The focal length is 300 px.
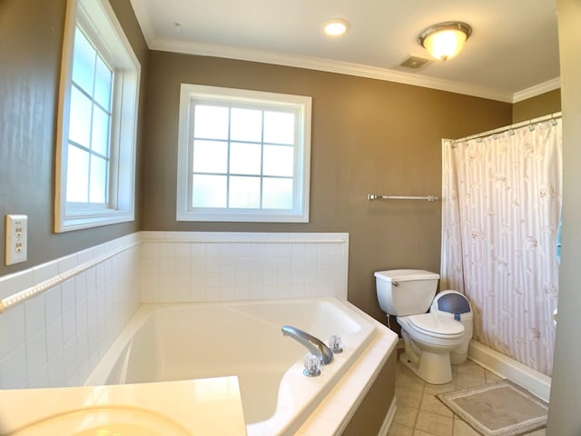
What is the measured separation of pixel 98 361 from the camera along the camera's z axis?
4.42 ft

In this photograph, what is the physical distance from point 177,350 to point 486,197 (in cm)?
256

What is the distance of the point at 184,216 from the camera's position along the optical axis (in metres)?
2.17

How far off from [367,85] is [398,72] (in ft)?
0.96

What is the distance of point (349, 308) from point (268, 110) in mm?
1648

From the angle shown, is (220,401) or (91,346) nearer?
(220,401)

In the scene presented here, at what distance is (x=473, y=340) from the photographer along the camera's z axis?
2471 mm

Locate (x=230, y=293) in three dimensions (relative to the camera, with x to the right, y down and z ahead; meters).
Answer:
(-0.45, 0.57, 2.24)

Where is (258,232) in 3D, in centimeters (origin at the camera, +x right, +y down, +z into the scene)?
(-25, 11, 229)

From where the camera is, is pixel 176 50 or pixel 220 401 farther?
pixel 176 50

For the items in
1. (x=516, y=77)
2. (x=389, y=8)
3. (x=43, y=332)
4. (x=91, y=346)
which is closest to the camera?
(x=43, y=332)

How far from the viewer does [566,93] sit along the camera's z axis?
1.31 metres

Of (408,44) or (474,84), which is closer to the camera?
(408,44)

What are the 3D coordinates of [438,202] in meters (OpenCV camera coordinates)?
(1.32, -0.14, 2.68)

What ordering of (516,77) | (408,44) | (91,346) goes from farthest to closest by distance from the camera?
(516,77) → (408,44) → (91,346)

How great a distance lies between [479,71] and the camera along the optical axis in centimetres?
241

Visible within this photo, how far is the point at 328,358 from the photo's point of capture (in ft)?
4.45

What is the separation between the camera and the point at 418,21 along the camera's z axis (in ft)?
5.97

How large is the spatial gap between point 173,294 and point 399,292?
1715 millimetres

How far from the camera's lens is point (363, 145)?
8.16ft

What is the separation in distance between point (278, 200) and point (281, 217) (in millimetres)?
175

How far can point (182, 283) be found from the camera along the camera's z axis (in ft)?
7.16

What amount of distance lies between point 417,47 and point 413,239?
1.49 meters
